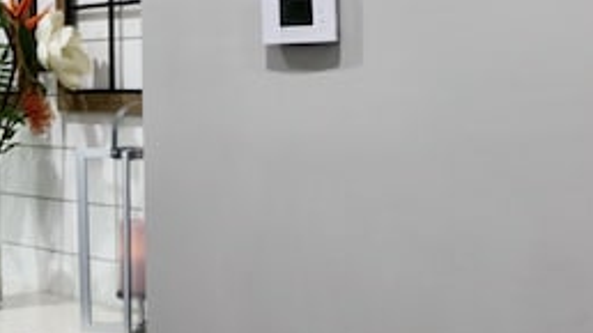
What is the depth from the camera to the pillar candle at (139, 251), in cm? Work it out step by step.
Opposite edges: (139, 216), (138, 295)
Physical size across the view ~ 15.4 cm
Apparent size = sqrt((139 - 138)**2 + (295 - 216)**2) = 79 px
Focal length ~ 1200 px
Distance from the camera = focal length * physical size / apparent size = 1200 * 15.4 / 79 = 233.9 cm
